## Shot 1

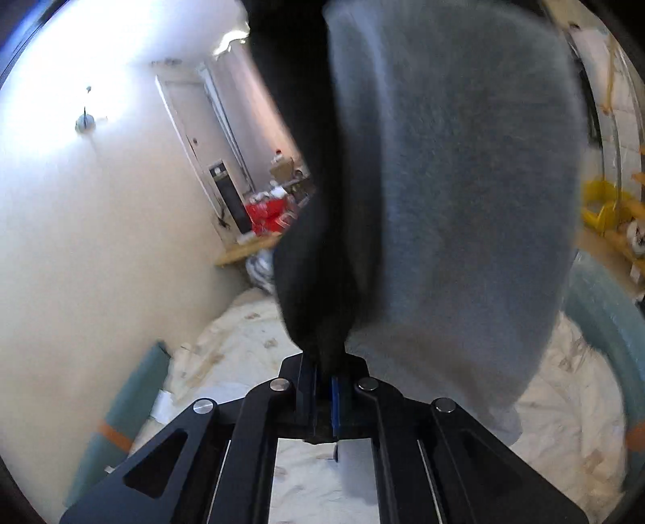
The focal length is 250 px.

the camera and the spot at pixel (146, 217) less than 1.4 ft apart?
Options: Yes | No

No

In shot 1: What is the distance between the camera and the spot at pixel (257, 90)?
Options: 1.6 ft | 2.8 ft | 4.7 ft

4.7 ft

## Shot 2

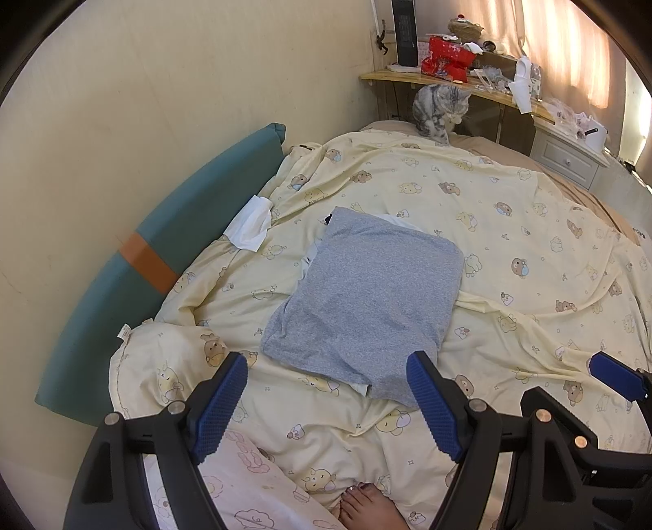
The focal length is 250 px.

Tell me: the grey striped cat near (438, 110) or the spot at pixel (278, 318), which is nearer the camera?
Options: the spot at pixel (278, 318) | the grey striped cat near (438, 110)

the spot at pixel (278, 318)

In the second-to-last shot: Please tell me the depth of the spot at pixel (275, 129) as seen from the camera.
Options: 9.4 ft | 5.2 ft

5.2 ft

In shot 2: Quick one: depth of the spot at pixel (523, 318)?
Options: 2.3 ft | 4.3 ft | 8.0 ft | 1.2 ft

1.2 ft

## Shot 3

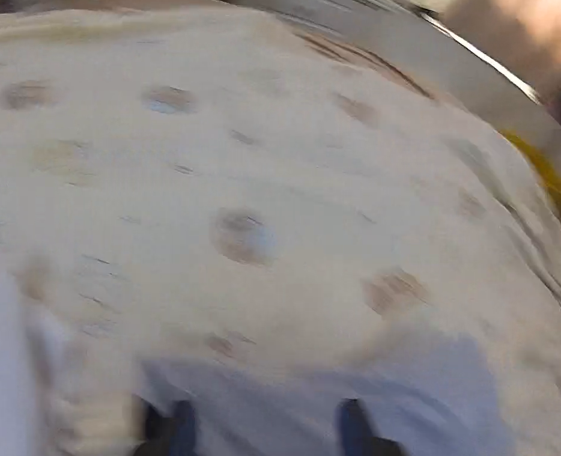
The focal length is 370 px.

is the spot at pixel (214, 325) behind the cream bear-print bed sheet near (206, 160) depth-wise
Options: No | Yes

No

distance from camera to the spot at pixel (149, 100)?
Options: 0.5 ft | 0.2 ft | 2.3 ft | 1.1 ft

1.1 ft

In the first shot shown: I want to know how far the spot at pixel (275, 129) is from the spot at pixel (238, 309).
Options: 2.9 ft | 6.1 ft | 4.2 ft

4.2 ft

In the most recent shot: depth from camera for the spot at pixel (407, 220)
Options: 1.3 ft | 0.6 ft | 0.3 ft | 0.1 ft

1.3 ft

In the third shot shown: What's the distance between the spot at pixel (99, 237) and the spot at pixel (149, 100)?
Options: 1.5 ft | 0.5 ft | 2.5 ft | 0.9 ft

0.5 ft

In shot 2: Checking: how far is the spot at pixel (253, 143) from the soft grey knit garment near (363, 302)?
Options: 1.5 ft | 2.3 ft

1.5 ft

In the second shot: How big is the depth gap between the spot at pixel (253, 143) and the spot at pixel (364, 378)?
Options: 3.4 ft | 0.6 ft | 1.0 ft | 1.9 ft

0.6 ft

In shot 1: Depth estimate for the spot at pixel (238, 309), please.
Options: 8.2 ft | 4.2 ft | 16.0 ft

4.2 ft

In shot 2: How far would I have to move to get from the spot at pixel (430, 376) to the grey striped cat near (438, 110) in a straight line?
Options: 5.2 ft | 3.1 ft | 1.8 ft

3.1 ft

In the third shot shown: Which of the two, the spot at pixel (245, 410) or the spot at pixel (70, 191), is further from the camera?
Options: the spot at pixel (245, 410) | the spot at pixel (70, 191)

the spot at pixel (70, 191)

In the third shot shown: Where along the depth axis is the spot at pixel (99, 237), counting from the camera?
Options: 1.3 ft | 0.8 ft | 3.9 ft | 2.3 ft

0.8 ft

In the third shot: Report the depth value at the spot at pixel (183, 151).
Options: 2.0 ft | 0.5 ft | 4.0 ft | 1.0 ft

1.0 ft

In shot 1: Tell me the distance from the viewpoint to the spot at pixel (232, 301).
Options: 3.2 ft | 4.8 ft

4.8 ft

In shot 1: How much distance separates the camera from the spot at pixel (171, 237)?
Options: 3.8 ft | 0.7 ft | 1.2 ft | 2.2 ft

3.8 ft

